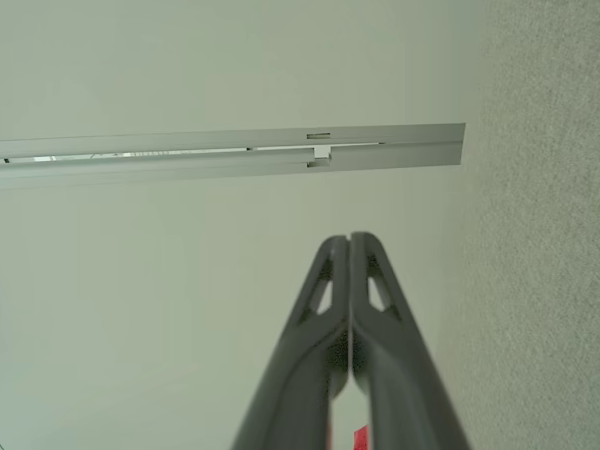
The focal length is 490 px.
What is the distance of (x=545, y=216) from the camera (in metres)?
0.25

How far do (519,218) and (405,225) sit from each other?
56.2 cm

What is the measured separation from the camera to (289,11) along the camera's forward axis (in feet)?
2.13

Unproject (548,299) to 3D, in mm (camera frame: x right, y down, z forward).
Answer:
(130, 39, 251)

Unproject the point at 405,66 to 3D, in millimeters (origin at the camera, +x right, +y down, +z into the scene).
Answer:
(151, -227, 691)

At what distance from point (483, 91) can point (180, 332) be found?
2.567 ft

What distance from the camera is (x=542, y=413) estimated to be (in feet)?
0.86

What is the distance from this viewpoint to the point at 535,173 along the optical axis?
0.26 metres

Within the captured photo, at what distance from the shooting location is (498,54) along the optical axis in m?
0.32

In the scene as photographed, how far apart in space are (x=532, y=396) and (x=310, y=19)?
54.8cm

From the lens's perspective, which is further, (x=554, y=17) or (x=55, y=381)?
(x=55, y=381)

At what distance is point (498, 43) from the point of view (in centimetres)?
31.8

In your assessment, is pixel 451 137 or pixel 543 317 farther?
pixel 451 137

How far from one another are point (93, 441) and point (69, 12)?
3.056 ft

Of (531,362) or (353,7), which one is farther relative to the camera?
(353,7)

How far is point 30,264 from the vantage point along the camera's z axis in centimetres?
87.6

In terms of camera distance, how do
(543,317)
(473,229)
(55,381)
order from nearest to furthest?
1. (543,317)
2. (473,229)
3. (55,381)

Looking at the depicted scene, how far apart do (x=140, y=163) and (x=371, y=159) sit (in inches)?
14.12

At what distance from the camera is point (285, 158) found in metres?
0.77

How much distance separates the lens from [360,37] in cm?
66.8

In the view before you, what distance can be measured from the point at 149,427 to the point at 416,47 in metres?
0.97

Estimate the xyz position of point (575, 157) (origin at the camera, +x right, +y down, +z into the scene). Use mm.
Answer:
(128, -31, 221)

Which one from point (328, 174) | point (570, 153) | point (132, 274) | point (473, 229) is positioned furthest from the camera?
point (132, 274)
